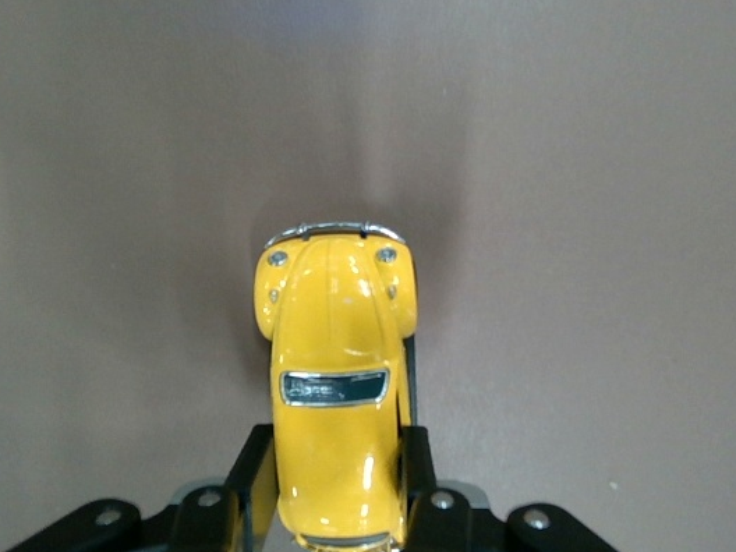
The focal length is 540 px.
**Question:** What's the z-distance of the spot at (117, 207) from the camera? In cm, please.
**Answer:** approx. 15.9 cm

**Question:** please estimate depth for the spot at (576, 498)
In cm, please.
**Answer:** approx. 18.7 cm

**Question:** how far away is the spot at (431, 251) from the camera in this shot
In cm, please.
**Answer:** approx. 16.5 cm

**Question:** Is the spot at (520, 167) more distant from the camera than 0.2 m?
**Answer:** no

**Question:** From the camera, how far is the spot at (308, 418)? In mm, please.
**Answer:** approx. 139 mm

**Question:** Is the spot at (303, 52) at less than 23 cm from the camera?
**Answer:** yes

